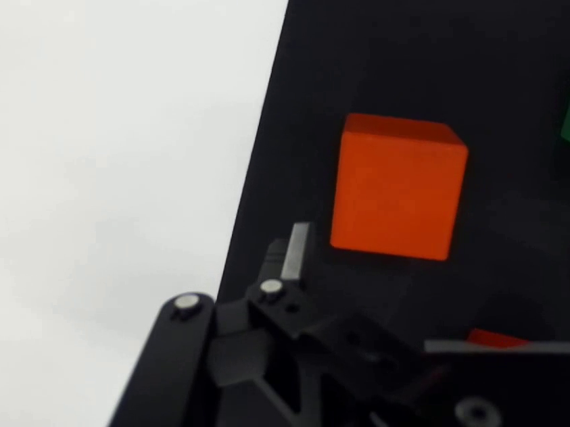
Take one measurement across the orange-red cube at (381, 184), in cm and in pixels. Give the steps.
Real size ≈ 4.9 cm
Endpoints: (336, 179), (460, 194)
Apparent size = √((460 - 336)² + (194 - 179)²) = 125 px
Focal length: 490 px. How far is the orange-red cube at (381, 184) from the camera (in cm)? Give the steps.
Depth = focal length · real size / apparent size = 490 · 4.9 / 125 = 19.2 cm
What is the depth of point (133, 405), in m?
0.08
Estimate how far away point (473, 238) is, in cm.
26.5
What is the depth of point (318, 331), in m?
0.10
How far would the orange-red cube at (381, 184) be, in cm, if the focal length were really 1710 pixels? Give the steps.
Depth = focal length · real size / apparent size = 1710 · 4.9 / 125 = 67.0 cm
